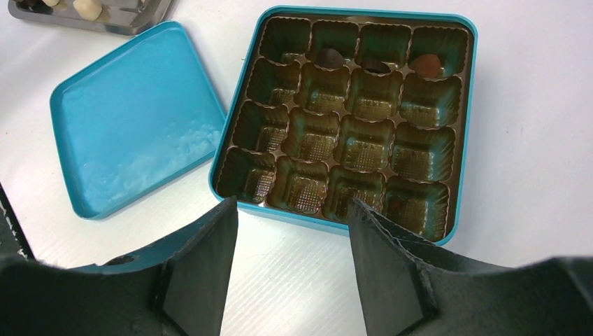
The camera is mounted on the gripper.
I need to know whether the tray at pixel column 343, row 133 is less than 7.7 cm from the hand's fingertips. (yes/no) no
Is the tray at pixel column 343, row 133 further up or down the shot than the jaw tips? up
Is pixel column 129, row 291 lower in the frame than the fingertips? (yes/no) yes
